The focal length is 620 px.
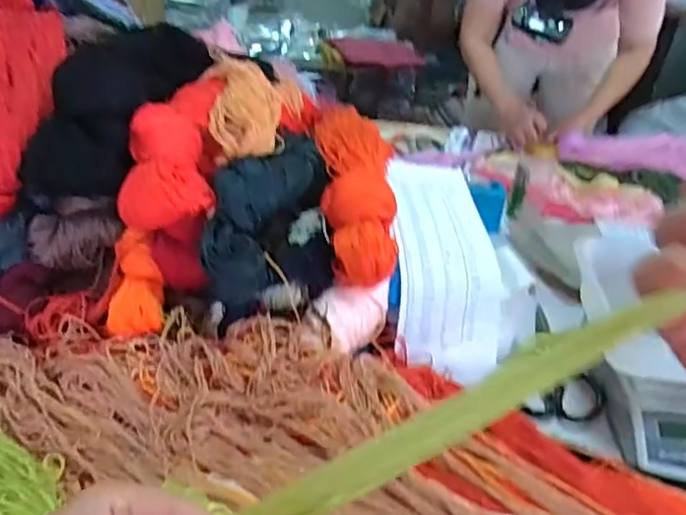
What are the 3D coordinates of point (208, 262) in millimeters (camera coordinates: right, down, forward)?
(-119, 5, 546)

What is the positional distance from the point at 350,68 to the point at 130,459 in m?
2.179

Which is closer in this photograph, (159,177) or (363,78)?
(159,177)

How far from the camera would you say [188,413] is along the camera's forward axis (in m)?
0.543

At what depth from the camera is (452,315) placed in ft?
2.234

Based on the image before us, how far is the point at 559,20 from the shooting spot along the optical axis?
42.60 inches

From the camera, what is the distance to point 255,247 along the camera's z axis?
1.849 feet

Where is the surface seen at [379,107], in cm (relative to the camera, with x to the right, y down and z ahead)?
(15.7, -63.5, 259.9)

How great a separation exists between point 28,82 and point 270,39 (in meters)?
2.160

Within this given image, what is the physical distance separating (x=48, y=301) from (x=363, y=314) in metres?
0.299

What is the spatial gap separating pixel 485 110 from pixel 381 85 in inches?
35.87

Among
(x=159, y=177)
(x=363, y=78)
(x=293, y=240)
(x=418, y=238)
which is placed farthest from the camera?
(x=363, y=78)

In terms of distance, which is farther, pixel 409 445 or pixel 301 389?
pixel 301 389

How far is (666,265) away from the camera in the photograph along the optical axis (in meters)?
0.210

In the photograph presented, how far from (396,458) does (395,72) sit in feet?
7.956

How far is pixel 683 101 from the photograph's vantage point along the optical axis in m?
2.466

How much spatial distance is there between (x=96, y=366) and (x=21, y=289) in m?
0.110

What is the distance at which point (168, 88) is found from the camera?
25.23 inches

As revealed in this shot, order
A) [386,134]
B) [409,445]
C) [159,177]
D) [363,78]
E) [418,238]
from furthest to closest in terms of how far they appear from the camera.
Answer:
[363,78]
[386,134]
[418,238]
[159,177]
[409,445]

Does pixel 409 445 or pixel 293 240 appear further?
pixel 293 240

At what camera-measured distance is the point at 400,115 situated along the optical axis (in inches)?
105.07

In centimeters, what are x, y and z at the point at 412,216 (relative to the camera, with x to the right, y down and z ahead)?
(7.9, -4.6, 69.5)

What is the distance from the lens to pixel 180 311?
58.0 cm
